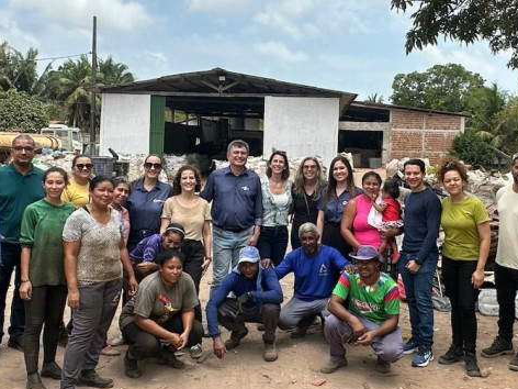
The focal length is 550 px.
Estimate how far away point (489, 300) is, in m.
6.05
